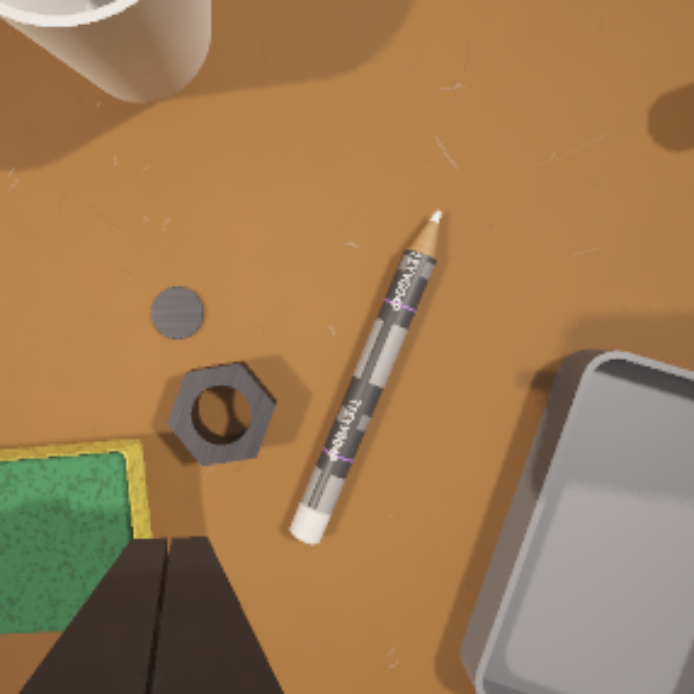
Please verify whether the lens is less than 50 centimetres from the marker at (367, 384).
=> yes
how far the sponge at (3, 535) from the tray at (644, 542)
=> 25.7 centimetres
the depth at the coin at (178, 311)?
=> 25.3 centimetres
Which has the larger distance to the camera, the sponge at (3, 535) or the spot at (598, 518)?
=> the spot at (598, 518)
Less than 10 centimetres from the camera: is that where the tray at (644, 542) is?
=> no
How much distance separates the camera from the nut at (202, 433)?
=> 24.5 centimetres
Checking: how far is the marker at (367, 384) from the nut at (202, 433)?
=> 7.0 centimetres
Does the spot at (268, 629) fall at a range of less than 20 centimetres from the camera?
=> no
